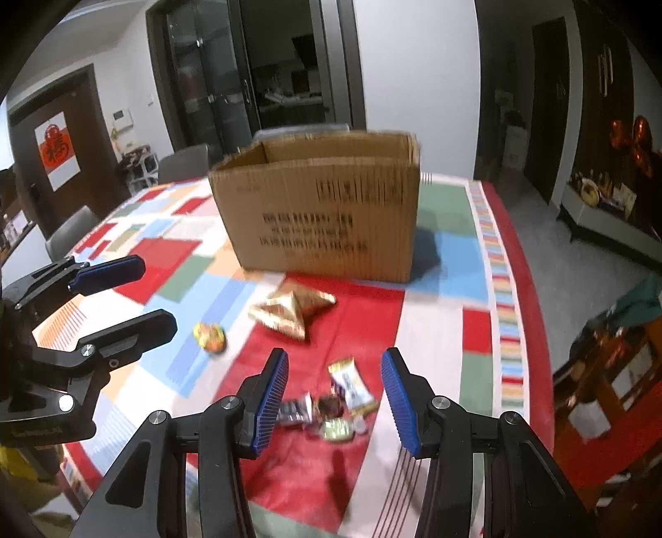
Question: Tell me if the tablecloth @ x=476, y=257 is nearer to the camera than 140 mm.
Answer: no

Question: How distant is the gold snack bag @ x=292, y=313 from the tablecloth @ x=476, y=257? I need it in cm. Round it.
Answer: 27 cm

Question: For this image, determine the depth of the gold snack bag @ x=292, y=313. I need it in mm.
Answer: 251 mm

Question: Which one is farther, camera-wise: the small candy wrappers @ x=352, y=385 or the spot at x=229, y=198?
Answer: the spot at x=229, y=198

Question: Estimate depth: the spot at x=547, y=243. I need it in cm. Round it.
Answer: 142 cm

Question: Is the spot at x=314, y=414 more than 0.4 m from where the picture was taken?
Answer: no

